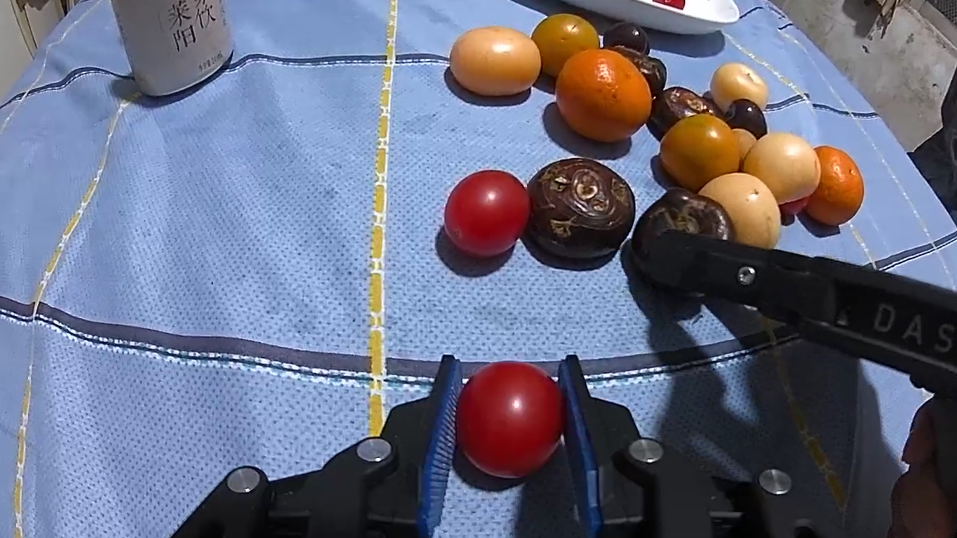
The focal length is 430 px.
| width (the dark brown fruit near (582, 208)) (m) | 0.04 |
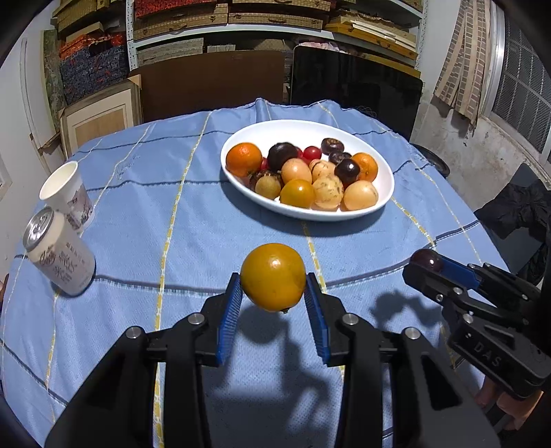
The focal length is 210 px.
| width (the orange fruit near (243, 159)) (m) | 0.04 |
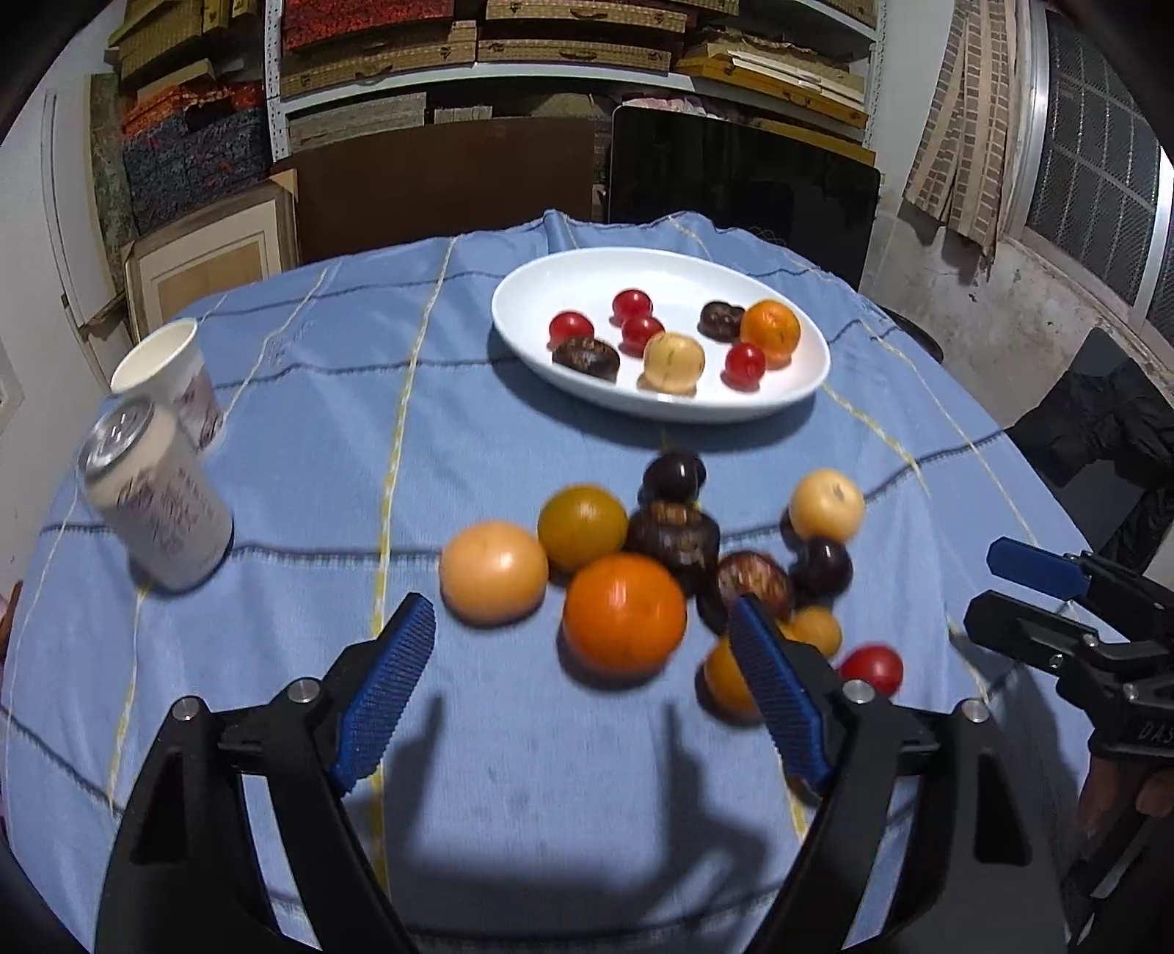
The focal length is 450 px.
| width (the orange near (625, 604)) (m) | 0.04 |
